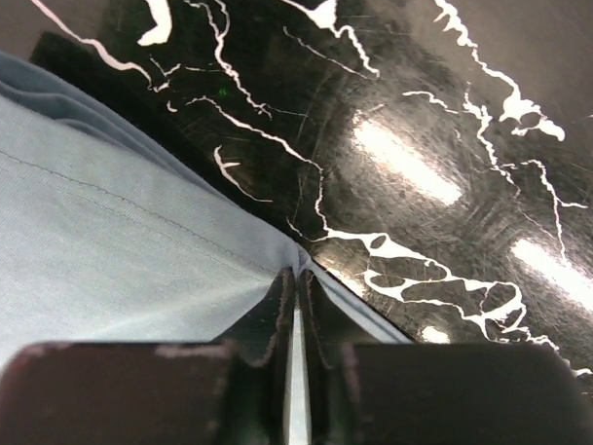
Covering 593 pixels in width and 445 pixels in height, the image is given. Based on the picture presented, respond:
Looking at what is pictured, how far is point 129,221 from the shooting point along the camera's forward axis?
147 millimetres

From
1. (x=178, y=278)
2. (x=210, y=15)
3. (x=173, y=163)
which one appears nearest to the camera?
(x=210, y=15)

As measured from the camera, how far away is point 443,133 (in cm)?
13.1

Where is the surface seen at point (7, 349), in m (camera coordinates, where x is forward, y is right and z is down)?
(0.187, -0.143, 0.063)

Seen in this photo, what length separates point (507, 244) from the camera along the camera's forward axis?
151mm

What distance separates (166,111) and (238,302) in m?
0.085

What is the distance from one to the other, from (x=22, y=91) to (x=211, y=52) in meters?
0.061

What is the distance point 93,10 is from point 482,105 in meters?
0.126

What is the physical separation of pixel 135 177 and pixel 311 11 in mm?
81

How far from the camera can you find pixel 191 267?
0.158 m

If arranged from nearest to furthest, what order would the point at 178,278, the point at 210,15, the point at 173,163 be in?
the point at 210,15, the point at 173,163, the point at 178,278

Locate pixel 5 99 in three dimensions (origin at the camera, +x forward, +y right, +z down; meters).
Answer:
(0.120, -0.092, -0.039)

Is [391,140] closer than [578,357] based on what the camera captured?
Yes

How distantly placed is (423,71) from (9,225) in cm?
16.2

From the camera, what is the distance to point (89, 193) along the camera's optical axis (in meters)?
0.140

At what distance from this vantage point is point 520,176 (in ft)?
0.454

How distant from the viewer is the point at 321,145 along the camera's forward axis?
0.133m

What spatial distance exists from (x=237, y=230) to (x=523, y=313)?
131 millimetres

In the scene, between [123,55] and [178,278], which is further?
[178,278]

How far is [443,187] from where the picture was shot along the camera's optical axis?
0.459 feet

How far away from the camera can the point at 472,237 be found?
0.150 meters

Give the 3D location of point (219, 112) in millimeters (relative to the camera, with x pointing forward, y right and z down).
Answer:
(128, -26, -37)
